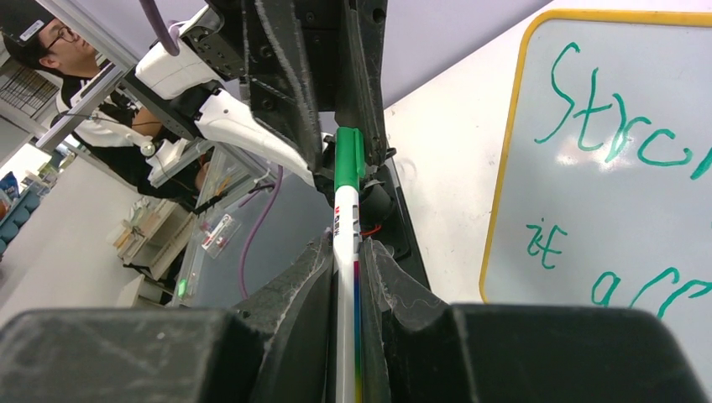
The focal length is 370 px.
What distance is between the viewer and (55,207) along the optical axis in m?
2.32

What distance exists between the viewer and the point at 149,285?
2.42 m

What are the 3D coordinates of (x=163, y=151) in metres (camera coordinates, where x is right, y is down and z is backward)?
(-0.741, -0.193, -1.413)

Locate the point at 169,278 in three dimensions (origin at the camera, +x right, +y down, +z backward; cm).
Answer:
(-127.6, 53.5, -251.0)

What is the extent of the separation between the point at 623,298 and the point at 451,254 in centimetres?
23.6

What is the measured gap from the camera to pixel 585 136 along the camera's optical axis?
23.6cm

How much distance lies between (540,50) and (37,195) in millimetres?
2964

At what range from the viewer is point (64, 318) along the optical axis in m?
0.03

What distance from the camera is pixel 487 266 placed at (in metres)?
0.36

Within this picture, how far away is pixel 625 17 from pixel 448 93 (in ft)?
1.56

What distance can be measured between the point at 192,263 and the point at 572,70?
860mm

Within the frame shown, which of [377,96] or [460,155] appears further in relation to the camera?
[460,155]

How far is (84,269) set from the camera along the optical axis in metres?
2.26

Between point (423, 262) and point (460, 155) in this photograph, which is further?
point (460, 155)

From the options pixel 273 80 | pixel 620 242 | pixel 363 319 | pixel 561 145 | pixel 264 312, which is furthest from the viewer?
pixel 561 145

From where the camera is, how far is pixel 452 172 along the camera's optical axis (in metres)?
0.55

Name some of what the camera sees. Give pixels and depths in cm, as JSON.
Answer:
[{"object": "marker", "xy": [346, 277], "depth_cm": 12.1}]

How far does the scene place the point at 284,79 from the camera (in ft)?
0.67
